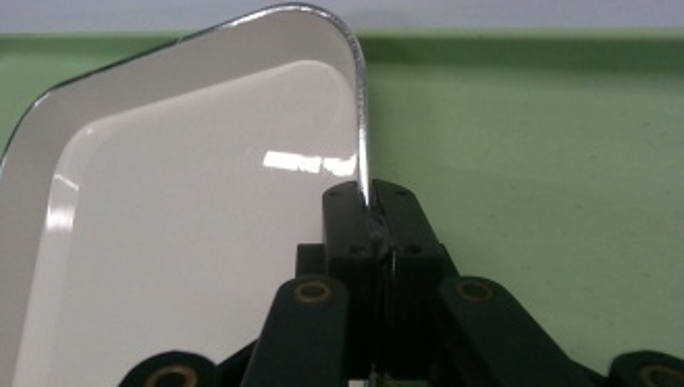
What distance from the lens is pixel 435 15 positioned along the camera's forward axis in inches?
5.23

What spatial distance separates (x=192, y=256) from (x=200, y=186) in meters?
0.025

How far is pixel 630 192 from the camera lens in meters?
0.095

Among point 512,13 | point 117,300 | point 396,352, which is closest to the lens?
point 396,352

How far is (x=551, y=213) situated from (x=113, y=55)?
0.602 ft

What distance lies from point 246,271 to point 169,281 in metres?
0.032

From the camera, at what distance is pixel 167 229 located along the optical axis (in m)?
0.152

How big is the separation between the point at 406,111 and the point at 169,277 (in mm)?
90

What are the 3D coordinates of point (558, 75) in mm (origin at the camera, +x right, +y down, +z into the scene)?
(50, -27, 107)

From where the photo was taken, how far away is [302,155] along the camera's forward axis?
0.430ft

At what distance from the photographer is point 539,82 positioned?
10.9cm

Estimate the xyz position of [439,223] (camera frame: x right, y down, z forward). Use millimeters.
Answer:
(24, 7, 111)

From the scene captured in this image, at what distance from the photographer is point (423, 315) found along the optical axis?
77 millimetres

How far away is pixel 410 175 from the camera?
0.116m

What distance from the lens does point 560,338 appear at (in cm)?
9.3

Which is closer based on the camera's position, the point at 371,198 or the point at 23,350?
the point at 371,198

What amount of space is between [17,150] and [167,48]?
7.5cm

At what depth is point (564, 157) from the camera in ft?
0.337

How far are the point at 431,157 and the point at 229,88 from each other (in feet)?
0.269

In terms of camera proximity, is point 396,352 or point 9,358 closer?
point 396,352

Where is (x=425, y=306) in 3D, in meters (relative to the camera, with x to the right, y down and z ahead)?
(0.014, 0.019, 0.076)

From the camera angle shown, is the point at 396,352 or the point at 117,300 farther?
the point at 117,300

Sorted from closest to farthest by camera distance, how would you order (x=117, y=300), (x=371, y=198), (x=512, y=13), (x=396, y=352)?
1. (x=396, y=352)
2. (x=371, y=198)
3. (x=512, y=13)
4. (x=117, y=300)
